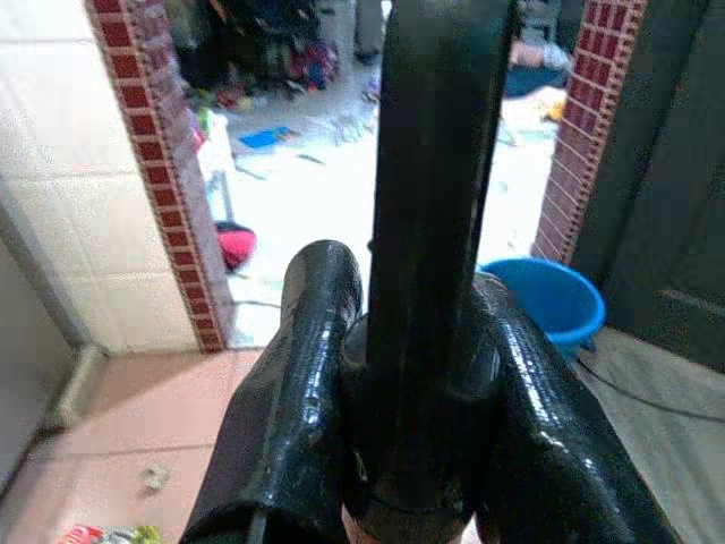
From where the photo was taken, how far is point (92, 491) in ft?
2.86

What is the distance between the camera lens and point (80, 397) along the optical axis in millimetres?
992

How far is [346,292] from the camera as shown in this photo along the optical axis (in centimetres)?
8.1

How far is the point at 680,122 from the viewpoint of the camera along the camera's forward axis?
877 mm

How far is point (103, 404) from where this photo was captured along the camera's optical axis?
3.362 feet

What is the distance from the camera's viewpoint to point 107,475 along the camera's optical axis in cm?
89.5

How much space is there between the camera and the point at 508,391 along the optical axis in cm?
6.1

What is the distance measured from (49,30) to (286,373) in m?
0.93

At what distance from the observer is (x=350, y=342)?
64mm

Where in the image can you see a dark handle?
(435, 204)

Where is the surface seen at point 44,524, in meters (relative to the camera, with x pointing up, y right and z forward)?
(-0.449, -0.574, 0.829)

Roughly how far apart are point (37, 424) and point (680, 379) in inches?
53.42

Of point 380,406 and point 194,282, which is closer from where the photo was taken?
point 380,406

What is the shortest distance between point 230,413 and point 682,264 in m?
1.16

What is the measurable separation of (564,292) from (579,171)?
0.27 metres

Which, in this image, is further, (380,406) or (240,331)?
(240,331)

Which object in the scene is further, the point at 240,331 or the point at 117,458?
the point at 240,331

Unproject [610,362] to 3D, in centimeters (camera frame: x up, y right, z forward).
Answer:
(-21.5, 57.8, 110.5)
